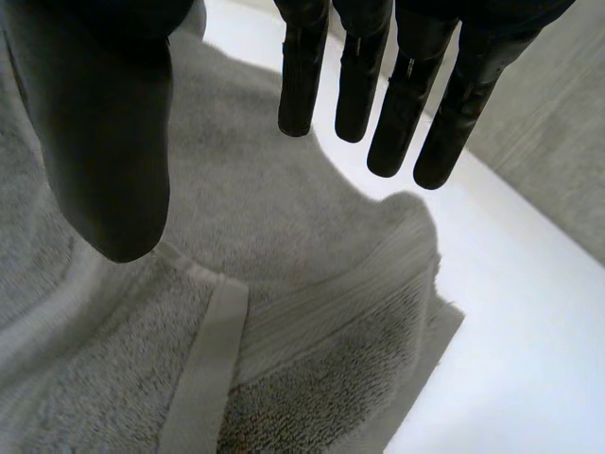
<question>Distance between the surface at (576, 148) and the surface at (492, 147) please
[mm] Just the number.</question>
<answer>122</answer>
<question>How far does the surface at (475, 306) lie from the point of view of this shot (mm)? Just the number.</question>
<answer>375</answer>
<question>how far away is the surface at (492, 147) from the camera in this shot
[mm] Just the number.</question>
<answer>644</answer>
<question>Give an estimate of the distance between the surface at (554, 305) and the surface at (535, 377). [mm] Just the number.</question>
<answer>111</answer>
